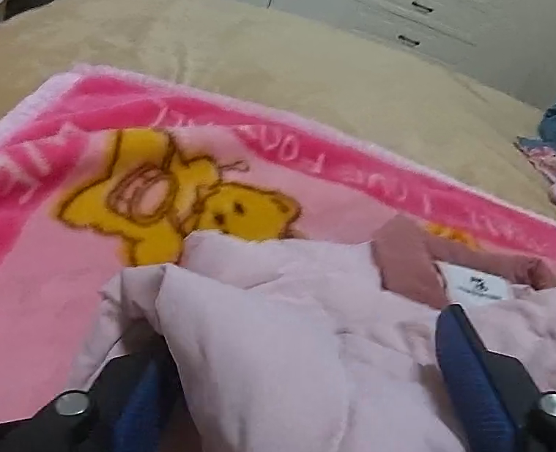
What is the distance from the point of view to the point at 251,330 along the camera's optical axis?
10.0 cm

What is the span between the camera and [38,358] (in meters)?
0.254

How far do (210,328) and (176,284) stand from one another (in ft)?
0.045

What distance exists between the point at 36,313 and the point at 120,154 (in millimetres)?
190

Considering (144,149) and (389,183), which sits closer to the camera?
(144,149)

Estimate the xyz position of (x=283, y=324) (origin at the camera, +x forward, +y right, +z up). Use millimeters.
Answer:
(105, 1, -23)

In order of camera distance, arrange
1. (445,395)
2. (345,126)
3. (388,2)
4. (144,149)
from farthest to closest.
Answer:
1. (388,2)
2. (345,126)
3. (144,149)
4. (445,395)

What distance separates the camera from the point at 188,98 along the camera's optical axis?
57.7 cm

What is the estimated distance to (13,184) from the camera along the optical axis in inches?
13.56

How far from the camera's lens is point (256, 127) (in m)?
0.535

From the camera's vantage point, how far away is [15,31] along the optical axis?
673mm

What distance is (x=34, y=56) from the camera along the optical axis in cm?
61.0

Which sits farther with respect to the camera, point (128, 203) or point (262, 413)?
point (128, 203)

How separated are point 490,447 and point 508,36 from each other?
2.746 metres

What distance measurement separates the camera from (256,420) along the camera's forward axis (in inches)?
3.41

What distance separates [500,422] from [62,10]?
1.049 meters

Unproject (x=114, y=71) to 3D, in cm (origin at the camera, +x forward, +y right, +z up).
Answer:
(58.7, -23.5, 21.6)

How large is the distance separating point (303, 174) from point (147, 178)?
0.184 metres

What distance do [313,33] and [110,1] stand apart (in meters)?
0.604

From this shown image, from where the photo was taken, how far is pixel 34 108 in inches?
18.08

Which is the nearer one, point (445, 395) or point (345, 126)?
point (445, 395)

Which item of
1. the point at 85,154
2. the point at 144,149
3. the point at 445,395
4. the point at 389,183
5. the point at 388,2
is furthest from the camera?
the point at 388,2

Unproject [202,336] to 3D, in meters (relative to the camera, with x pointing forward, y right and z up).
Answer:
(0.096, -0.017, -0.024)
